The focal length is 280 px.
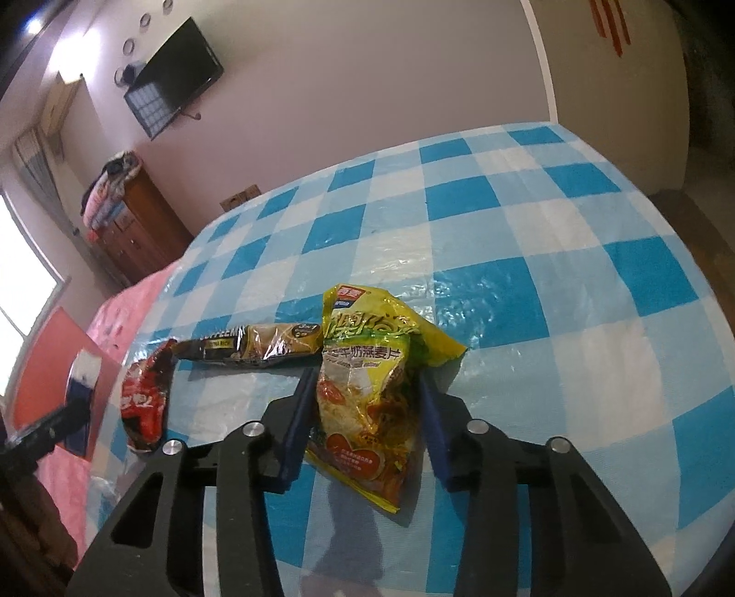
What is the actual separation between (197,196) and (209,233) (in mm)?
1578

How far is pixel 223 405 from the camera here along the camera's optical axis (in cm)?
16.4

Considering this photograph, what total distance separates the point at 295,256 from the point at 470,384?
0.606ft

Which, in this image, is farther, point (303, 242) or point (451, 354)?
point (303, 242)

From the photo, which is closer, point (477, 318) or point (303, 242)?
point (477, 318)

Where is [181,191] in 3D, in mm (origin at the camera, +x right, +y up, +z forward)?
(-1302, 779, 1527)

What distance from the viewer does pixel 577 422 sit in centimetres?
8.5

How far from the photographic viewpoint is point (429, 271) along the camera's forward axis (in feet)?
0.56

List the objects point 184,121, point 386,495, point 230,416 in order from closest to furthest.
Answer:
point 386,495
point 230,416
point 184,121

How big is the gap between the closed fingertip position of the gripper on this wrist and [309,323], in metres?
0.06

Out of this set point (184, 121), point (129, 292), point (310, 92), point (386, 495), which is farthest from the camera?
point (184, 121)

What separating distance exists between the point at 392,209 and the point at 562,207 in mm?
139

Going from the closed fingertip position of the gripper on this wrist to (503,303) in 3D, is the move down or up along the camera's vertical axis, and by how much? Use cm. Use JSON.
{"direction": "up", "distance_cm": 3.7}

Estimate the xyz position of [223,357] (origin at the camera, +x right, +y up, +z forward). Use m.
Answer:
(-0.103, -0.037, 0.179)

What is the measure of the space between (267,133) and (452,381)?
1.52 meters

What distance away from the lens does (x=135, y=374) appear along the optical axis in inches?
7.37

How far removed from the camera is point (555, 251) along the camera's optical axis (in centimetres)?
14.1

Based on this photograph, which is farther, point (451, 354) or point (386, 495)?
point (451, 354)

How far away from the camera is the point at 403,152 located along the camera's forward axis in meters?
0.31

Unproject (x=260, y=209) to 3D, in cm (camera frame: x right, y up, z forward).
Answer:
(-15.6, 13.6, 36.9)

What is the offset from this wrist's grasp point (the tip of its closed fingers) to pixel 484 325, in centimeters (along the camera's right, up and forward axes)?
(5.6, 2.6, 0.3)

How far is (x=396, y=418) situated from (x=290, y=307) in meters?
0.13

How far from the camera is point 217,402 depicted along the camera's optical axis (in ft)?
0.55

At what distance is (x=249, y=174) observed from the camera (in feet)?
4.61

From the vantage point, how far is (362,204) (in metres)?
0.26

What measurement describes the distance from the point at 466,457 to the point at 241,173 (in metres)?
1.74

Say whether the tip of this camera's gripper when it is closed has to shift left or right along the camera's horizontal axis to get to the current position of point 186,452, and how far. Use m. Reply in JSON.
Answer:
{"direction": "left", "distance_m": 0.055}
